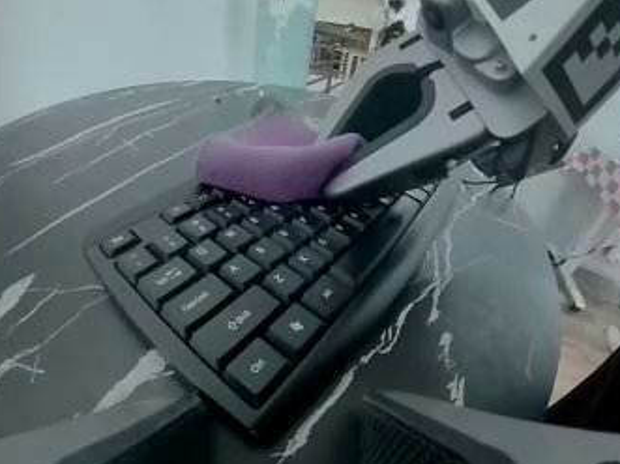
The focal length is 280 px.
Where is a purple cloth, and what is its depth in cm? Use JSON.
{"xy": [274, 161], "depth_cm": 16.4}
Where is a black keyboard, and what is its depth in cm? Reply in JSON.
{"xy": [257, 296], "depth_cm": 12.3}
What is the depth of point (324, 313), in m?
0.123
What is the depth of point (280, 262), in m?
0.143
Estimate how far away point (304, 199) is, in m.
0.180
